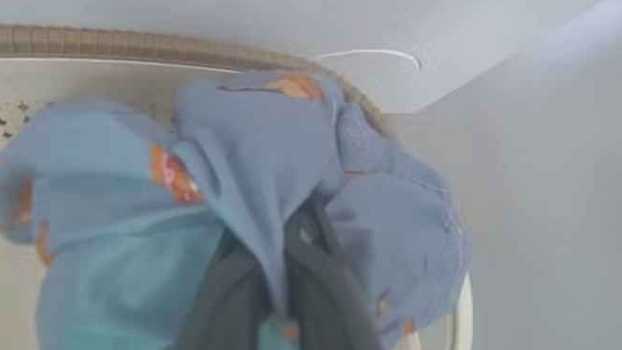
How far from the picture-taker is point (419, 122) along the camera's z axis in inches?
15.59

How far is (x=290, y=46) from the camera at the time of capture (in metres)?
0.22

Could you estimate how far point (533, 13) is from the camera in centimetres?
23.7

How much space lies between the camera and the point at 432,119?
40.3cm

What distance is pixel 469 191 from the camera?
0.41 m
